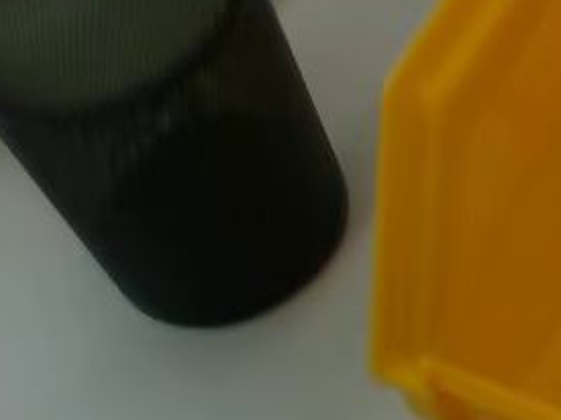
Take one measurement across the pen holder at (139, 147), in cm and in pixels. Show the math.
True size ≈ 7.9 cm
Edge pixels: (43, 193), (273, 4)
Size in the image = √((273 − 43)² + (193 − 4)²) = 298 px
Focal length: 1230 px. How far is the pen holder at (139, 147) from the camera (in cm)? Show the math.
Distance = focal length × true size / size in the image = 1230 × 7.9 / 298 = 32.6 cm
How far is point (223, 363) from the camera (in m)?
0.369
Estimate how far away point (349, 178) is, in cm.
39.7
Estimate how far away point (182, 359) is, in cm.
37.3
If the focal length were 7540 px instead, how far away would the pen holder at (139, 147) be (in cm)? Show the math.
Distance = focal length × true size / size in the image = 7540 × 7.9 / 298 = 199.9 cm
